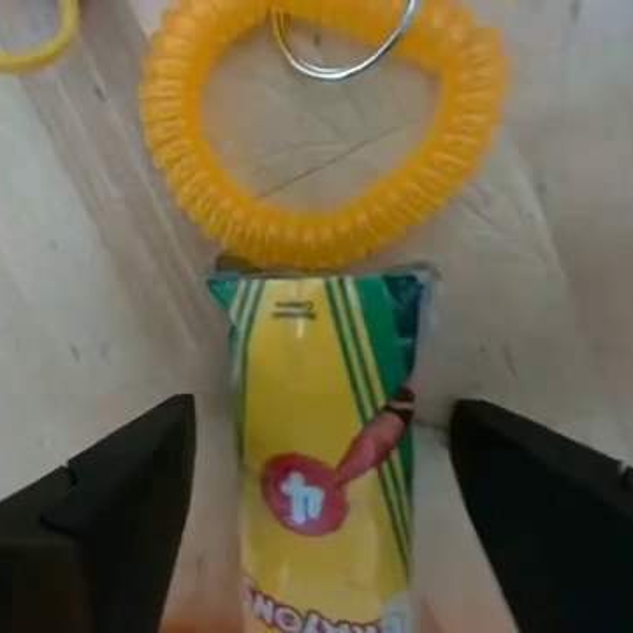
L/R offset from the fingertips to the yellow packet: 0.003 m left
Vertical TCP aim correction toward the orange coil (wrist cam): up
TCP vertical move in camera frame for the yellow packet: up
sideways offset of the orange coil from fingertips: 0.008 m left
